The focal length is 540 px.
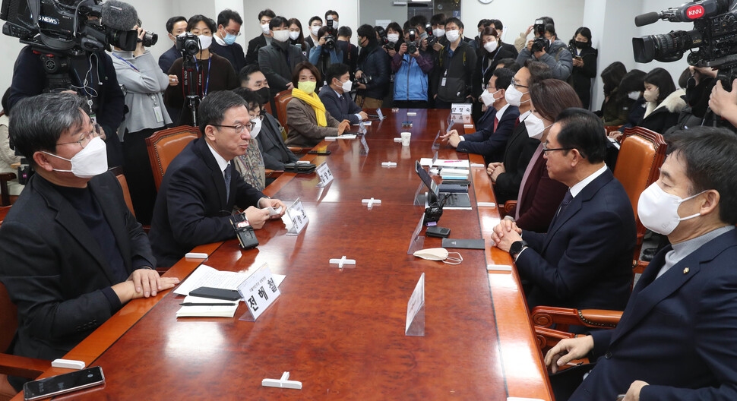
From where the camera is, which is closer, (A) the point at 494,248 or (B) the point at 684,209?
(B) the point at 684,209

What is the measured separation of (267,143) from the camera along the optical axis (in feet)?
13.5

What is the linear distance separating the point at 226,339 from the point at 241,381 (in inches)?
8.8

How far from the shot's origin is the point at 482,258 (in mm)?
2074

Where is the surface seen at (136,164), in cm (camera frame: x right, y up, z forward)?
(-165, 26, 386)

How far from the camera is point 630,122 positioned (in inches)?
210

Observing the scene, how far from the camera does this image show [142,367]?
139cm

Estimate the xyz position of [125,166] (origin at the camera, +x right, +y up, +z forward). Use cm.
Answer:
(-171, 24, 382)

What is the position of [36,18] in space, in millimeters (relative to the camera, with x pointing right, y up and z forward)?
(-1740, 955, 2848)

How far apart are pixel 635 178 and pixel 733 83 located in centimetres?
59

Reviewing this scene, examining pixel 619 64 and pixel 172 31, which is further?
pixel 619 64

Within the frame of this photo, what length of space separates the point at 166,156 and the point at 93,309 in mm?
1423

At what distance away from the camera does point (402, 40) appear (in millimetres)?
7855

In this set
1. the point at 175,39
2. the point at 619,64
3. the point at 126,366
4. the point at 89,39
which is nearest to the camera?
the point at 126,366

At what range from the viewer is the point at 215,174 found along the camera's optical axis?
2.45 meters

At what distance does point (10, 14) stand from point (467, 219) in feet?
8.29

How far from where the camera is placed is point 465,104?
614cm

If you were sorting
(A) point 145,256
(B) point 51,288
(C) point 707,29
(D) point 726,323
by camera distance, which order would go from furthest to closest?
(C) point 707,29, (A) point 145,256, (B) point 51,288, (D) point 726,323

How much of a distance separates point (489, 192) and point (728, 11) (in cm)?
141

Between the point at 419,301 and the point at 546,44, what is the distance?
18.8 ft

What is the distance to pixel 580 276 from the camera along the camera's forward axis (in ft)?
6.41

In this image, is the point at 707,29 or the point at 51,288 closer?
the point at 51,288

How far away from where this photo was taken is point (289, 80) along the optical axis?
631 centimetres
